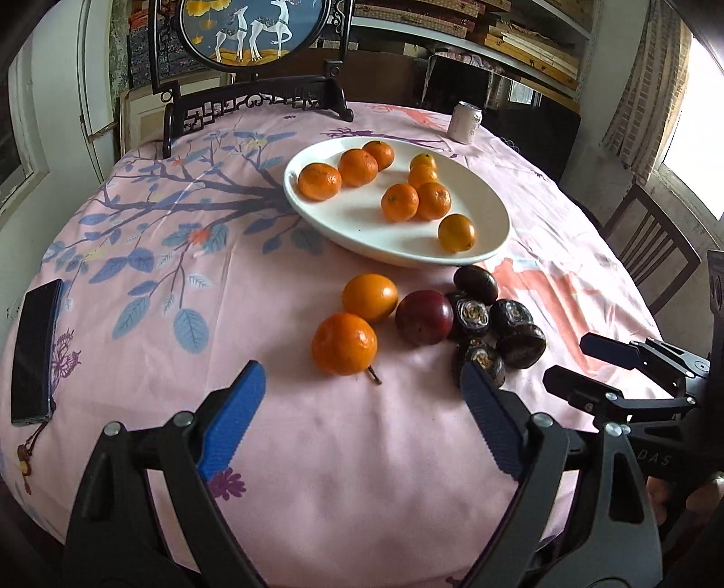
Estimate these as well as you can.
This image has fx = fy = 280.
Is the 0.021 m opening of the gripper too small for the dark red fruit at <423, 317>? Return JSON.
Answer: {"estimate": true}
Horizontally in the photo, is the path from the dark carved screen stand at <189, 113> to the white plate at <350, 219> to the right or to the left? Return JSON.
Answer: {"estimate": "right"}
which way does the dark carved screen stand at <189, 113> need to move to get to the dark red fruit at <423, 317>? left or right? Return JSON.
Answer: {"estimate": "right"}
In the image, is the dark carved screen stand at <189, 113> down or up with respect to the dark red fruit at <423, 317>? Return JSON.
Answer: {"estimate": "up"}
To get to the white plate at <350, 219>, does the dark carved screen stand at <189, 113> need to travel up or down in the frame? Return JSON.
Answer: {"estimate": "down"}
